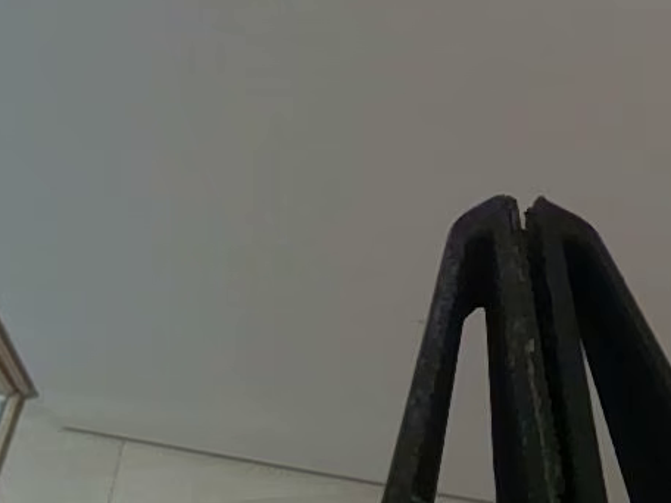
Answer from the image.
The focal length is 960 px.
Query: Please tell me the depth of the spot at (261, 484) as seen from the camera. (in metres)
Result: around 0.985 m
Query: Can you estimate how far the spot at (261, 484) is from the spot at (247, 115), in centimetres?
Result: around 43.7 cm
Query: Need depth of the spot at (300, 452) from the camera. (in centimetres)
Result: around 96.1 cm
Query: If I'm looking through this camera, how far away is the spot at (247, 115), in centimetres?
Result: around 70.8 cm
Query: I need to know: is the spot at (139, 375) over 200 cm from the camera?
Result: nope
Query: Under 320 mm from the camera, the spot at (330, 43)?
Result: nope
